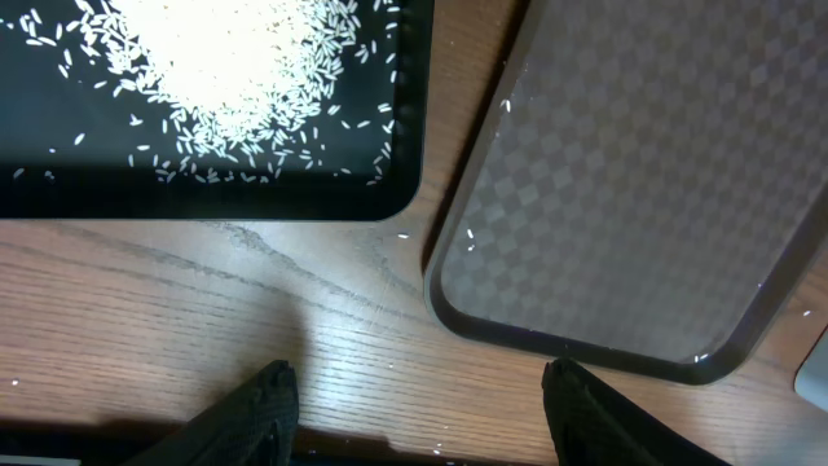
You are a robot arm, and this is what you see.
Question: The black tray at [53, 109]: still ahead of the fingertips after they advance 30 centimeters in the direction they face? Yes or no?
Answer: no

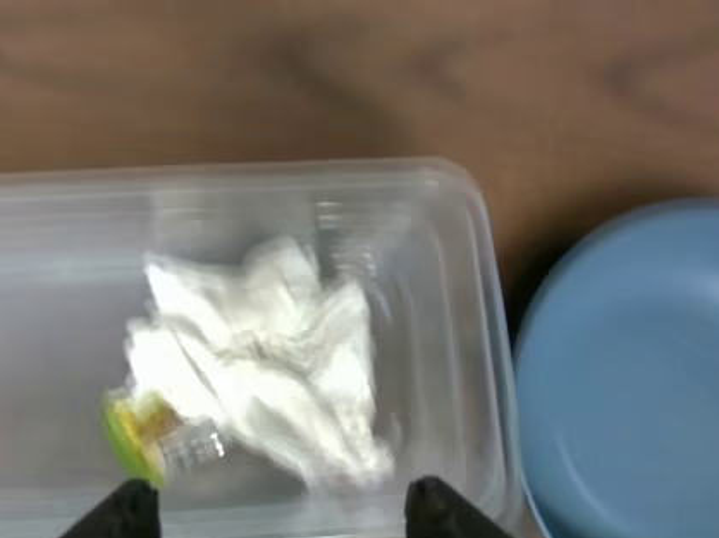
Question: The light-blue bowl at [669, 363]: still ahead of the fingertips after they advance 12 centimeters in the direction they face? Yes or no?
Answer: yes

